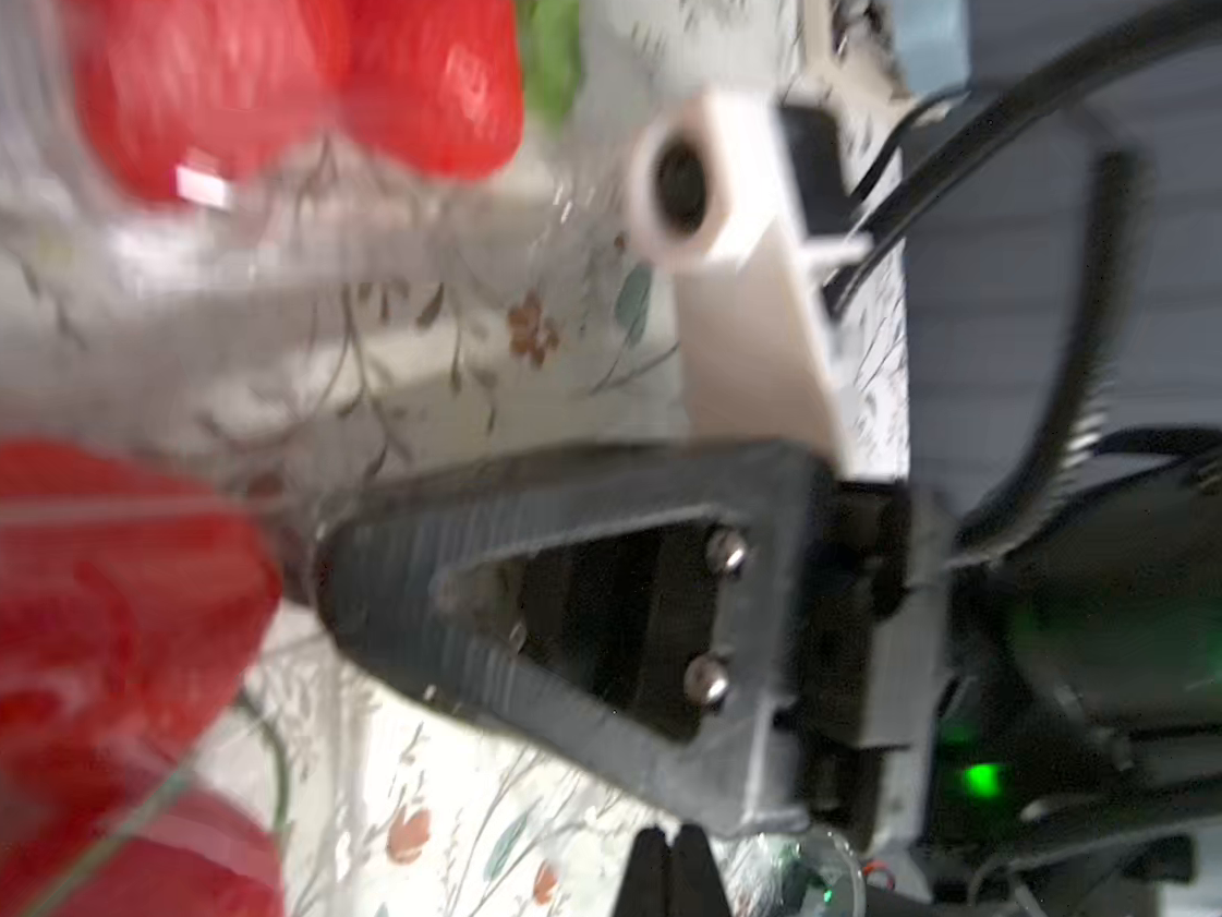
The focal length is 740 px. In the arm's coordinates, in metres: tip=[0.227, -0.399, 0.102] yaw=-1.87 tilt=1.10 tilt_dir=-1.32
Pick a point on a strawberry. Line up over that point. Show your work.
Strawberry: pixel (437, 109)
Spot straight below the gripper: (281, 737)
Error right in the image ≈ 0.001 m
Error up in the image ≈ 0.102 m
Image right, in the arm's axes = (cos(yaw), sin(yaw)) = (cos(-1.87), sin(-1.87)) = (-0.295, -0.956)
Image up, in the arm's axes = (-sin(yaw), cos(yaw)) = (0.956, -0.295)
Move = error right × image right + error up × image up = 0.001 × (-0.295, -0.956) + 0.102 × (0.956, -0.295) = (0.097, -0.031) m
New position = tip + move = (0.227, -0.399) + (0.097, -0.031) = (0.324, -0.430) m
Distance to move = √(0.097² + (-0.031)²) = 0.102 m
Lined up before the move (within 0.02 m)? 0.102 ≥ 0.02, so no
